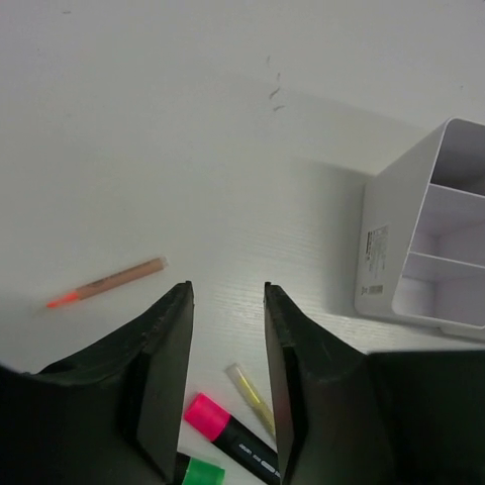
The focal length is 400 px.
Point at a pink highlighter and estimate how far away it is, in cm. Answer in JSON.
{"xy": [211, 419], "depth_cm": 32.7}
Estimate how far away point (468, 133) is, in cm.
30.7
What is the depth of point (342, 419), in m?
0.052
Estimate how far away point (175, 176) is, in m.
0.381
